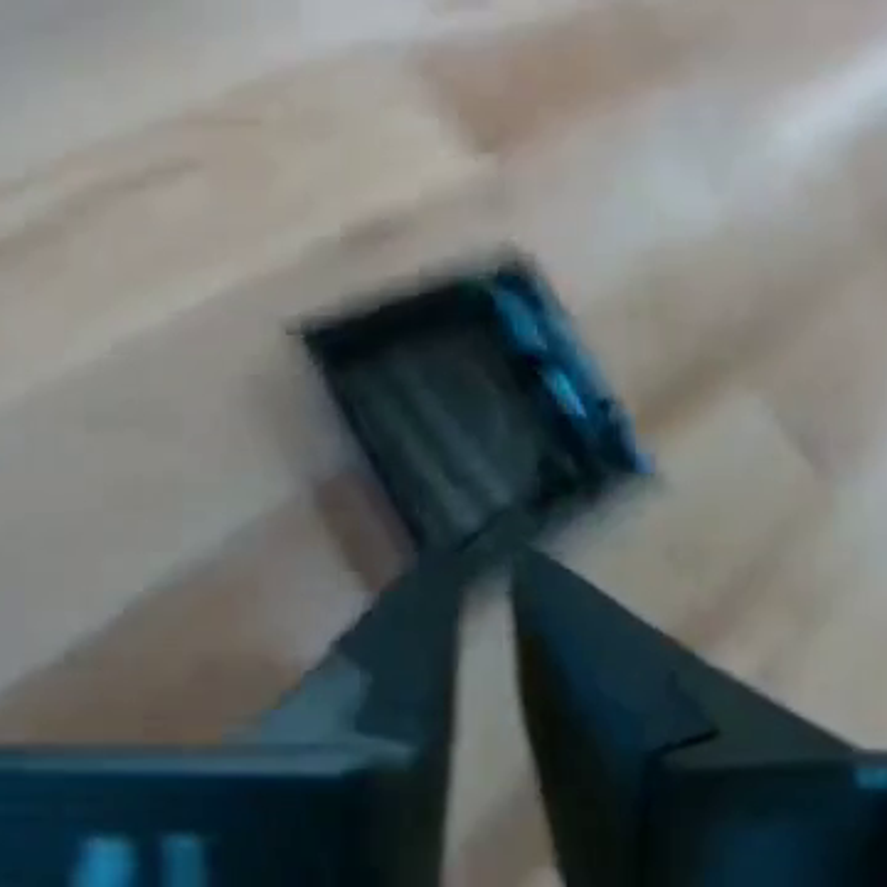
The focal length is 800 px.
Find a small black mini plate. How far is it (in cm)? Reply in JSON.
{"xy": [481, 410], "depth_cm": 16.9}
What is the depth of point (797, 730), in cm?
6.1
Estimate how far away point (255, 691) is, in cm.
14.9
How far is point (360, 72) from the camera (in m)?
0.213
